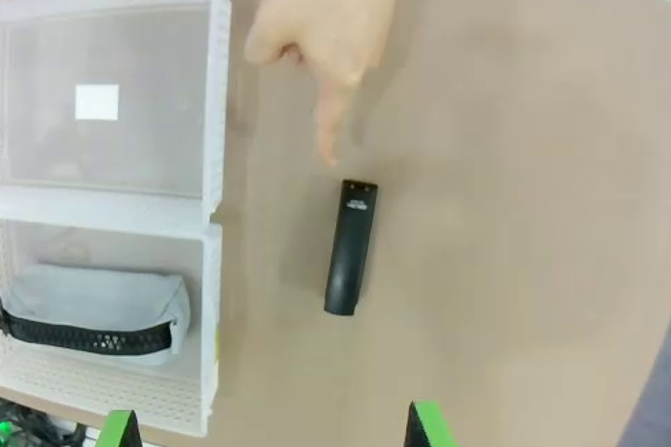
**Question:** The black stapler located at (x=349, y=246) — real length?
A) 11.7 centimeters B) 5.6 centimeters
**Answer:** A

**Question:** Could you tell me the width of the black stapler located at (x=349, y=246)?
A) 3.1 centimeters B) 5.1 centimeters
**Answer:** A

